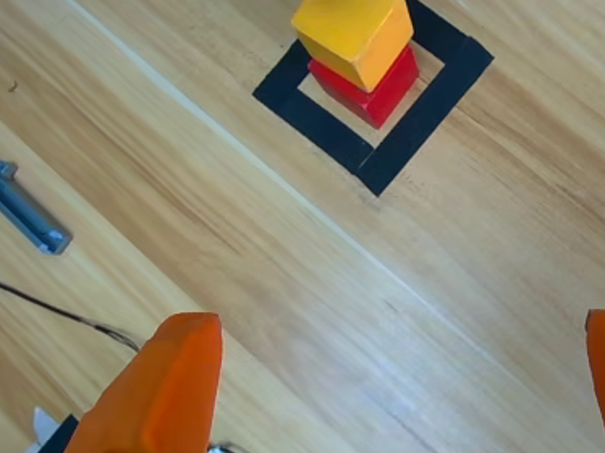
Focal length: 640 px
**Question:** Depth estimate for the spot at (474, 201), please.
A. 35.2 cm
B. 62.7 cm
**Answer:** A. 35.2 cm

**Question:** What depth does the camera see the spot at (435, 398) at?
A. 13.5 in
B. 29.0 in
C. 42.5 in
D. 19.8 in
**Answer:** A. 13.5 in

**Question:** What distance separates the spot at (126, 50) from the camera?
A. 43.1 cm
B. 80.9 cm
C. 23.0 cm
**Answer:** A. 43.1 cm

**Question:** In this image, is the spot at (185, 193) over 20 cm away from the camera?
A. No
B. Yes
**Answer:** B. Yes

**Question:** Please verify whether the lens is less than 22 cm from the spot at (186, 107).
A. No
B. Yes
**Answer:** A. No

